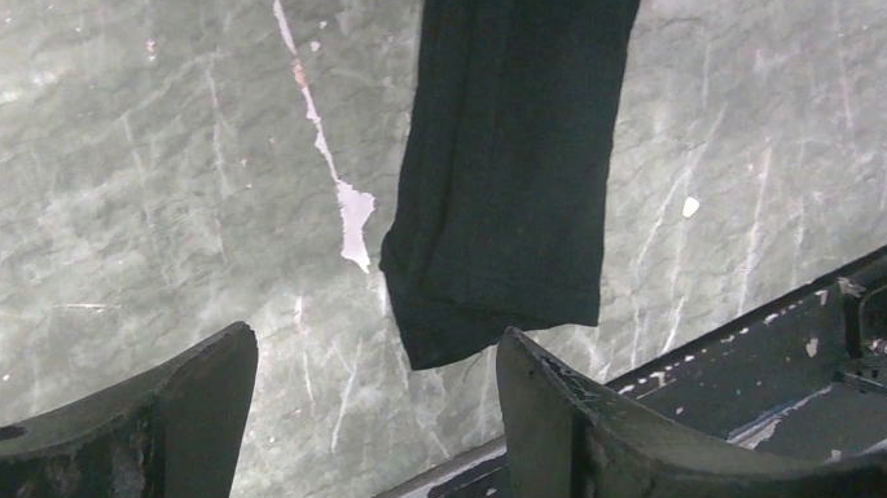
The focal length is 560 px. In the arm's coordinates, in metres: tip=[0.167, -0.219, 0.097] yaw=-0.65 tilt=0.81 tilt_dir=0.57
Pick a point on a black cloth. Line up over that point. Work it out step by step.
Black cloth: at (496, 236)
Where the gripper would land: (309, 282)
Error right in the image ~ 0.084 m
Error up in the image ~ 0.019 m
Image right, in the arm's axes = (cos(yaw), sin(yaw)) = (cos(-0.65), sin(-0.65)) = (0.796, -0.605)
Image up, in the arm's axes = (-sin(yaw), cos(yaw)) = (0.605, 0.796)
Move = error right * image right + error up * image up = 0.084 * (0.796, -0.605) + 0.019 * (0.605, 0.796) = (0.078, -0.036) m
Goal = tip + move = (0.167, -0.219) + (0.078, -0.036) = (0.245, -0.255) m
Length of the move = sqrt(0.078**2 + (-0.036)**2) = 0.086 m
Already lined up (within 0.02 m)? 0.086 >= 0.02, so no
